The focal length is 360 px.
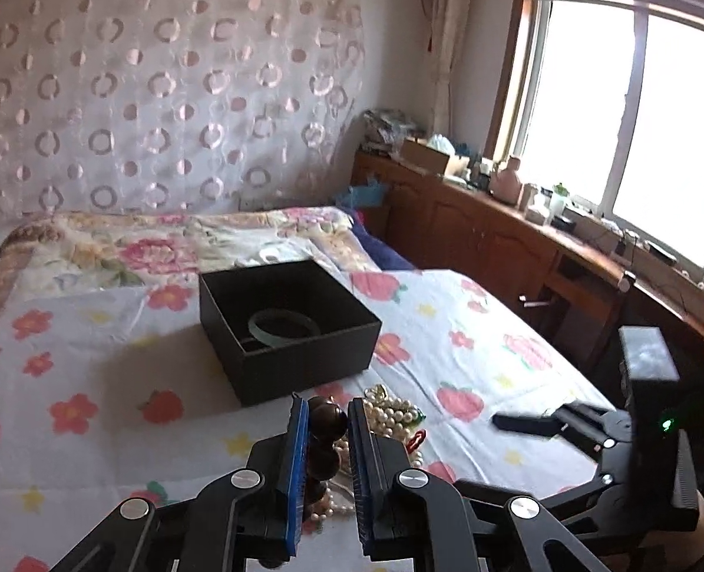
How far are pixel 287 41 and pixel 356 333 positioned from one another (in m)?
2.052

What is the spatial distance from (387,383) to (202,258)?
885mm

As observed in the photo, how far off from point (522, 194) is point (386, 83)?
1203mm

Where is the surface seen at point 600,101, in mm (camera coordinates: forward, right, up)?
(1391, 1309, 1001)

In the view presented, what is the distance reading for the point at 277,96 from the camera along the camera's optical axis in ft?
6.113

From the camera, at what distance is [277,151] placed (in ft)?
6.659

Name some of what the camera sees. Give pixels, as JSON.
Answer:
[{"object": "pale green bangle", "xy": [284, 326]}]

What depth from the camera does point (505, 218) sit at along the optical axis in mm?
1457

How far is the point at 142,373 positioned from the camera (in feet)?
0.870

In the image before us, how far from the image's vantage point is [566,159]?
5.415 feet

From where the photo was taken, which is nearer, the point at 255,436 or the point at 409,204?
the point at 255,436

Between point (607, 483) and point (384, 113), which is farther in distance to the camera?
point (384, 113)

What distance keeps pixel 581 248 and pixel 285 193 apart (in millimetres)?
1673

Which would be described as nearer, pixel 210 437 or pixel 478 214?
pixel 210 437

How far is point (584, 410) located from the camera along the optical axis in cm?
22.6

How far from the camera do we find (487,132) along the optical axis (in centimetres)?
191.2

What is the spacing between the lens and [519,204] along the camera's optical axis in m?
1.649

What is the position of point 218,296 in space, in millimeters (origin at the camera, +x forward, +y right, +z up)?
(335, -129, -8)
